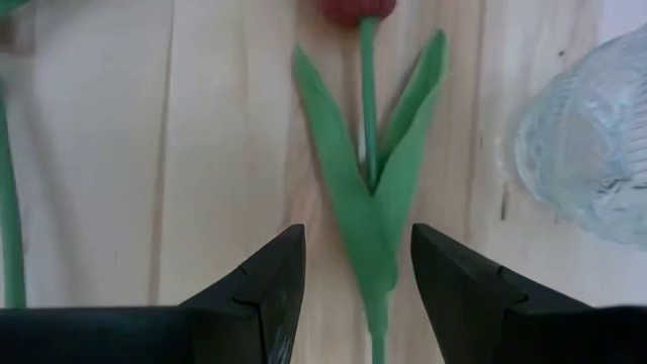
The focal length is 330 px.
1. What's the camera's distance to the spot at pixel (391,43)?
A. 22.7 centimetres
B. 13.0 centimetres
B
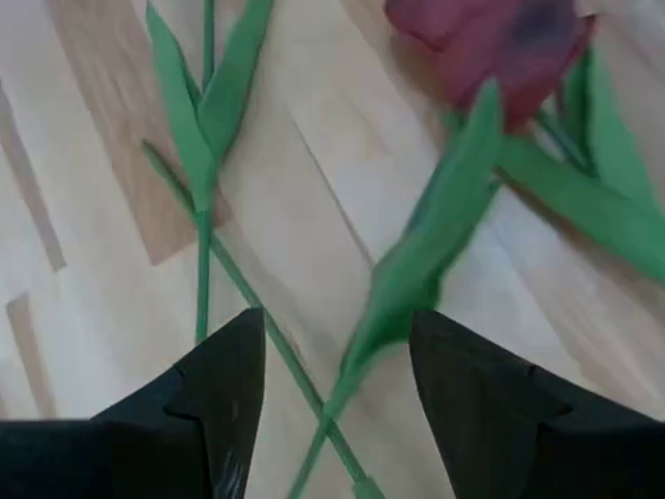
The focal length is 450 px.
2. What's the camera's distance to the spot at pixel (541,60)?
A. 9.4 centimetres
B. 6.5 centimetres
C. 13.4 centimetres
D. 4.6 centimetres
C
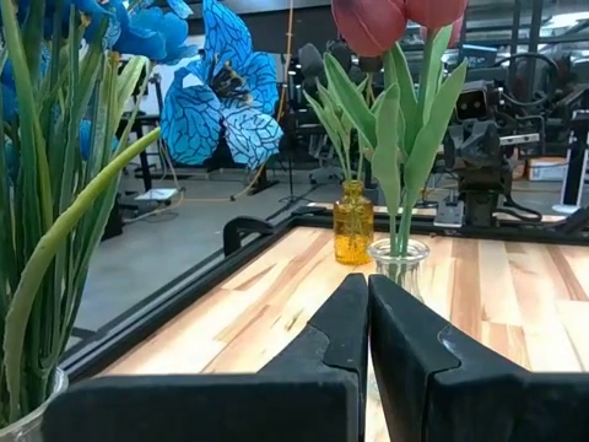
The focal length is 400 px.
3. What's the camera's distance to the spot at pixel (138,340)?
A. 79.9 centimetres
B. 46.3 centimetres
B
